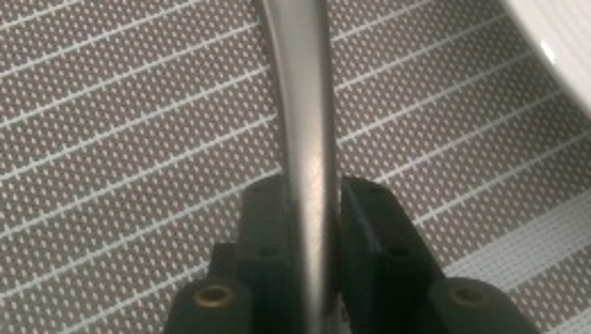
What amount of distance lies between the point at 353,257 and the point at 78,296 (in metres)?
0.059

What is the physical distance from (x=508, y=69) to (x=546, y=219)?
0.039m

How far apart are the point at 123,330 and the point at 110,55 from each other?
0.065m

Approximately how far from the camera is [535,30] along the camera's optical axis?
0.306 ft

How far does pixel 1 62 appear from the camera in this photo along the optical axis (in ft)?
0.378

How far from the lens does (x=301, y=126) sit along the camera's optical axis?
10.5cm

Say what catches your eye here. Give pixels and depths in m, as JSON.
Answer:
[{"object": "metal utensil", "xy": [301, 87], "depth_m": 0.111}, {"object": "striped placemat", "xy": [103, 96], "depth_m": 0.115}]

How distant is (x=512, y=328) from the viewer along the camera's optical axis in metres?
0.063

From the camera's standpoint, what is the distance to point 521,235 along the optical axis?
0.382 feet

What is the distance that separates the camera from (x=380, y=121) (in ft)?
0.400

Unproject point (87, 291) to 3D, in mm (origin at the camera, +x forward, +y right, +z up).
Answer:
(100, -44, -26)

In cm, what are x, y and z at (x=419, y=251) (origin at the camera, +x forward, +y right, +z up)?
(7.5, 1.9, -1.3)

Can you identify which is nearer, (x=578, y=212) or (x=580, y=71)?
(x=580, y=71)

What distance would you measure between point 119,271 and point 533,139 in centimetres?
10.2

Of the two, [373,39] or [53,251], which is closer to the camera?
[53,251]

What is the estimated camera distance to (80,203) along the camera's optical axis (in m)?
0.106

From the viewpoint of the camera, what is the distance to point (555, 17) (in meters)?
0.096

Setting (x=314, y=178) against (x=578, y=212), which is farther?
(x=578, y=212)
